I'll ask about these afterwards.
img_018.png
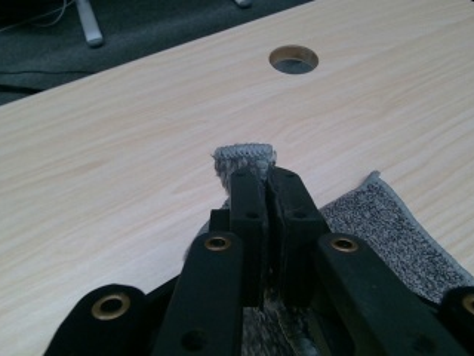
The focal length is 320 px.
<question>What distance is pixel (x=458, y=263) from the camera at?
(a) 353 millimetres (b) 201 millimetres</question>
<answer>(b) 201 millimetres</answer>
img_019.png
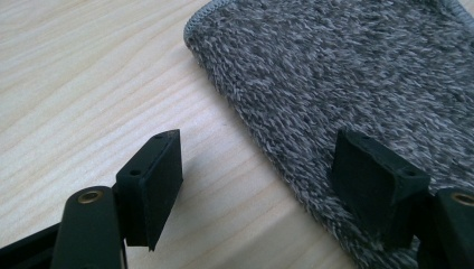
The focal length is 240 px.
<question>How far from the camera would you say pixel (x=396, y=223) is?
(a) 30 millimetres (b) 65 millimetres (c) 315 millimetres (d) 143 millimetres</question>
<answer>(b) 65 millimetres</answer>
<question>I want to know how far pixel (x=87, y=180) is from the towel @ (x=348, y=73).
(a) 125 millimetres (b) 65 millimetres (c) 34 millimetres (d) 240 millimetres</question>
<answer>(a) 125 millimetres</answer>
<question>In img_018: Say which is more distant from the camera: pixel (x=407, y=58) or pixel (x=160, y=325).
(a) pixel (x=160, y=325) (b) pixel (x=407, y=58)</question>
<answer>(b) pixel (x=407, y=58)</answer>
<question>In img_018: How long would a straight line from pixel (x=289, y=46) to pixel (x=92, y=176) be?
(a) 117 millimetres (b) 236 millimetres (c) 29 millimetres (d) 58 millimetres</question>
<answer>(b) 236 millimetres</answer>
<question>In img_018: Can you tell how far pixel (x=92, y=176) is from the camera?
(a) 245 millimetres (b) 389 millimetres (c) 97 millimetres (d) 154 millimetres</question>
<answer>(a) 245 millimetres</answer>
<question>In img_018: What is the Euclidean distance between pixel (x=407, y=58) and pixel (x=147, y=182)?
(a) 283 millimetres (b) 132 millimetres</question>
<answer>(a) 283 millimetres</answer>
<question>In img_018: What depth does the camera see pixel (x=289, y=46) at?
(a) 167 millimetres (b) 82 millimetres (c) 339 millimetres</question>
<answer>(c) 339 millimetres</answer>
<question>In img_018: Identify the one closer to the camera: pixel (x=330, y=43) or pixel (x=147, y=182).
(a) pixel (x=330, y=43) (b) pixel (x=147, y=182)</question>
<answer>(b) pixel (x=147, y=182)</answer>
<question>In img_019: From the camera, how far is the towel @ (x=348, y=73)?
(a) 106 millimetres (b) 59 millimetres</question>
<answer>(a) 106 millimetres</answer>
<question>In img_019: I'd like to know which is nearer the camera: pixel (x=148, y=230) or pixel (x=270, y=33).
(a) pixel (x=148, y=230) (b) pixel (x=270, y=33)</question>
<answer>(a) pixel (x=148, y=230)</answer>
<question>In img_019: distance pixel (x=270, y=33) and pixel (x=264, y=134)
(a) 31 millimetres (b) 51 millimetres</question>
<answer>(b) 51 millimetres</answer>
